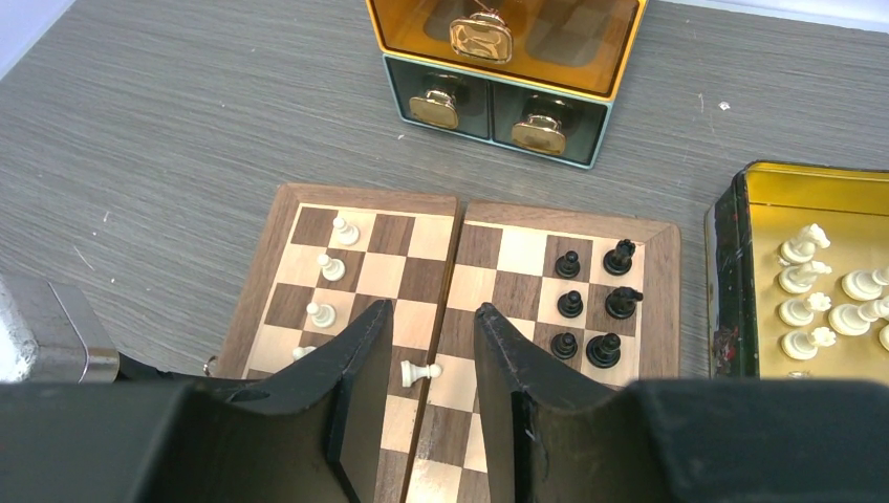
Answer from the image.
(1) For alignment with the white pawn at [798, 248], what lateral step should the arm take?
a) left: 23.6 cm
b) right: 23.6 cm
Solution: b
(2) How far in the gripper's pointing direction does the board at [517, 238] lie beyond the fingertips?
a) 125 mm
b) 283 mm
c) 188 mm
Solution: a
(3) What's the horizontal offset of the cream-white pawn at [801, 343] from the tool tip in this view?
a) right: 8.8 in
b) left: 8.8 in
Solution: a
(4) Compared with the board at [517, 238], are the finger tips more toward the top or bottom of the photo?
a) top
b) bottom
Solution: b
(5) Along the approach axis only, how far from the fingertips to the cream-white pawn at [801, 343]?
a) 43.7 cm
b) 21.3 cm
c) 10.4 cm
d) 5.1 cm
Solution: d
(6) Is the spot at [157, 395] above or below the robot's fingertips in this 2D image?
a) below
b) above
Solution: a
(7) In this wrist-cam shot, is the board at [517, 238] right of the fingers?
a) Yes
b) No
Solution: a
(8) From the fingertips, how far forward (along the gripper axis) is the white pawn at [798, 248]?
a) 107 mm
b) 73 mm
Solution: a
